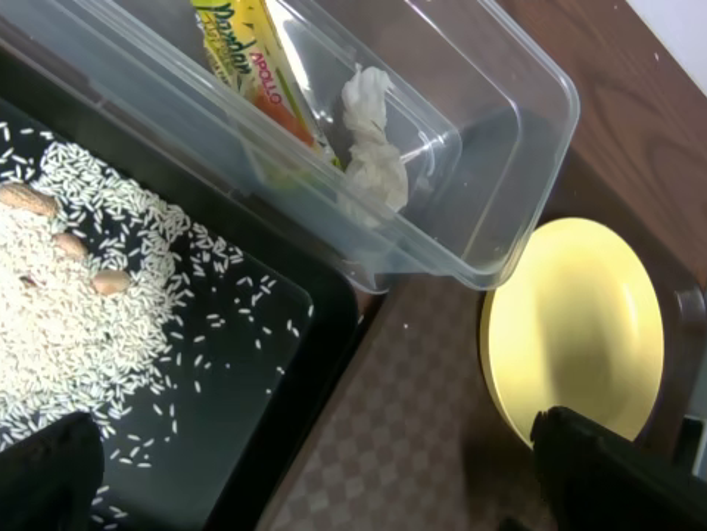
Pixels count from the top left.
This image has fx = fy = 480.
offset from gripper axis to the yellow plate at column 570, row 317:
20.4 centimeters to the right, 13.1 centimeters down
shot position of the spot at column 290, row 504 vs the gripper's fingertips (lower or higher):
lower
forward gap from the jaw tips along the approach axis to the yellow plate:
25.2 centimeters
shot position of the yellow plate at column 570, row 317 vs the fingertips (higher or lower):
higher
